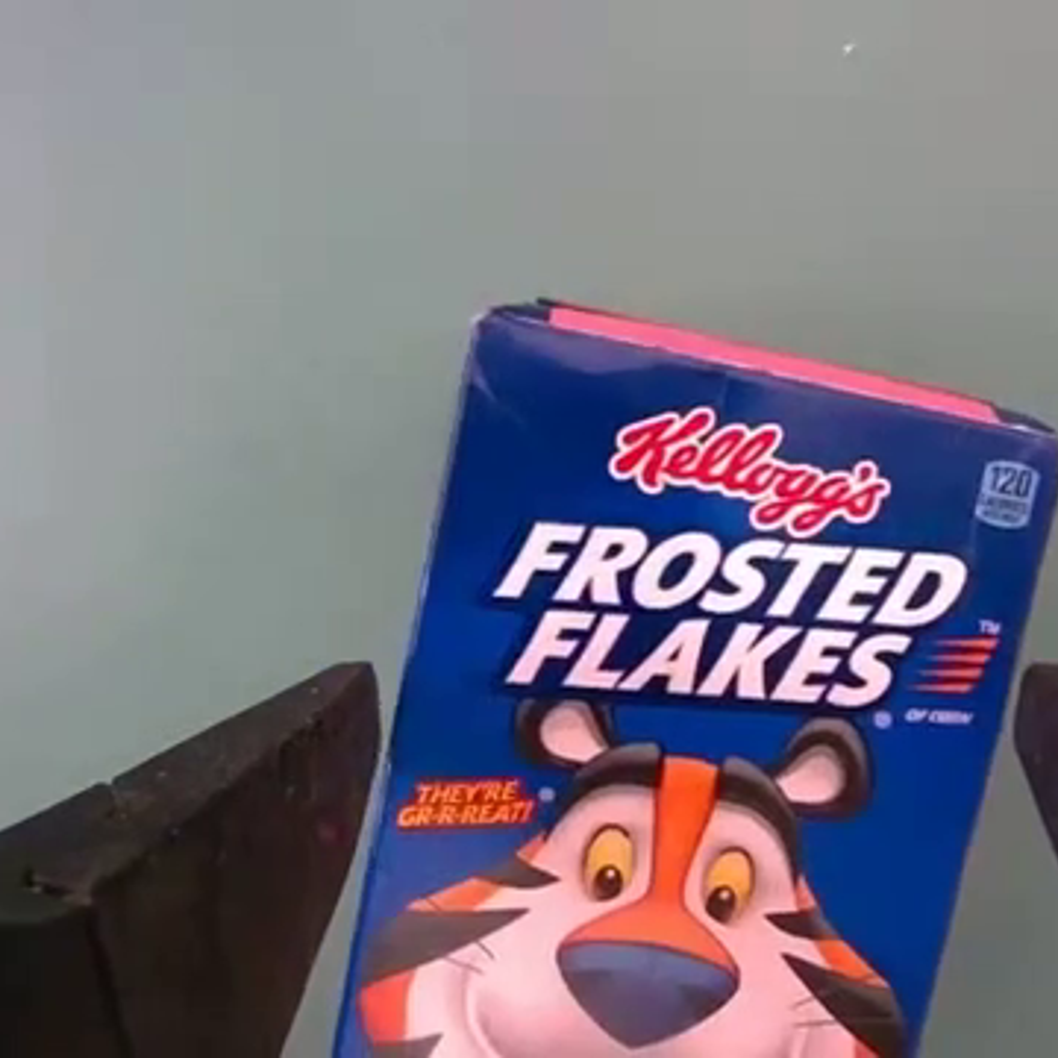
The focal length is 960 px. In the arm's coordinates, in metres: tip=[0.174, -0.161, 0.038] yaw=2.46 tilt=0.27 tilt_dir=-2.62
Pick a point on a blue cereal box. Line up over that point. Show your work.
Blue cereal box: pixel (742, 533)
Where the gripper would land: (704, 705)
Gap right in the image ≈ 0.003 m
Gap up in the image ≈ 0.020 m
Image right, in the arm's axes = (cos(yaw), sin(yaw)) = (cos(2.46), sin(2.46)) = (-0.777, 0.630)
Image up, in the arm's axes = (-sin(yaw), cos(yaw)) = (-0.630, -0.777)
Move = gap right * image right + gap up * image up = 0.003 * (-0.777, 0.630) + 0.020 * (-0.630, -0.777) = (-0.015, -0.014) m
Goal = tip + move = (0.174, -0.161) + (-0.015, -0.014) = (0.159, -0.175) m
Distance to move = sqrt((-0.015)^2 + (-0.014)^2) = 0.021 m
Lined up before moving (within 0.02 m)? 0.021 >= 0.02, so no
